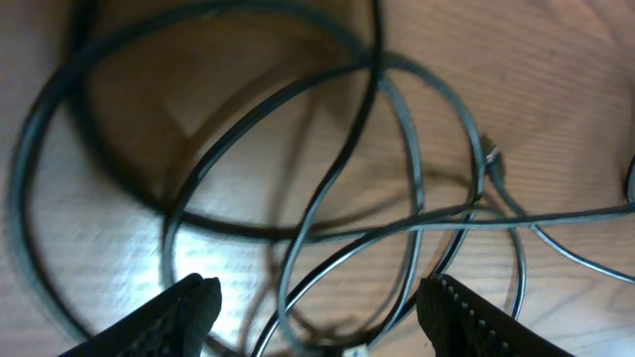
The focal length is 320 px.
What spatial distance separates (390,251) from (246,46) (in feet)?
0.399

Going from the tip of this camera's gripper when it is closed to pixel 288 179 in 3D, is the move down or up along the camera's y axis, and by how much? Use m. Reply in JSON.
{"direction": "up", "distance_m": 0.033}

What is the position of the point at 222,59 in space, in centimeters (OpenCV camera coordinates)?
(-3.3, -4.1, 10.9)

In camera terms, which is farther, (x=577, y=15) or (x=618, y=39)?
(x=618, y=39)

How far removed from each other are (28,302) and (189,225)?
5.6cm

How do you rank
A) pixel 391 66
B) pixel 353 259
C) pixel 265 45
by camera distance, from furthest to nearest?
pixel 353 259, pixel 391 66, pixel 265 45

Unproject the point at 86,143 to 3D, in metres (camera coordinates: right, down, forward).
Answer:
(-0.073, -0.011, 0.100)

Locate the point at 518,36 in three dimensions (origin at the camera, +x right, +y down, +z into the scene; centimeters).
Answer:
(10.1, -7.3, 16.3)

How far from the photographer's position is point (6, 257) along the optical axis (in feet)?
0.331

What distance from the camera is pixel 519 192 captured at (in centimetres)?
20.4

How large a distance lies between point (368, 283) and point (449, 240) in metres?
0.057

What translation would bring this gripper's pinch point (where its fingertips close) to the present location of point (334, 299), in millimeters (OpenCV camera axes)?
(9, 29, 71)

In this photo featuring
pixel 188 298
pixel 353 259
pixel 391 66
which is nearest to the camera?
pixel 188 298

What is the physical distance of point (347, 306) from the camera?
0.172 m

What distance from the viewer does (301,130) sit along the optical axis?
5.08 inches

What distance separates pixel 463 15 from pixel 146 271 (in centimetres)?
17.2

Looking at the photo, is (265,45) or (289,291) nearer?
(265,45)

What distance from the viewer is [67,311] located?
0.113 m

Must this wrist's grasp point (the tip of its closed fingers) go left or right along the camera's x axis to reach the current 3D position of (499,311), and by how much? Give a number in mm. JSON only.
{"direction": "right", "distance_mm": 41}

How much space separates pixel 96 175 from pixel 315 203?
81 mm

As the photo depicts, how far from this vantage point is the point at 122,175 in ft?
0.352

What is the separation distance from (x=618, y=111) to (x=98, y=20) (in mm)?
304

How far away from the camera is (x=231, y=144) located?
4.61 inches

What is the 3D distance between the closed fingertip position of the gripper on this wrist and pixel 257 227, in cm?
4.8

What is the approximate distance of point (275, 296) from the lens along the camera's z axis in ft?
0.490

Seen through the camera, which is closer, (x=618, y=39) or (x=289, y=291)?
(x=289, y=291)

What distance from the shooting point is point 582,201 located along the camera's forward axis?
24.3 cm
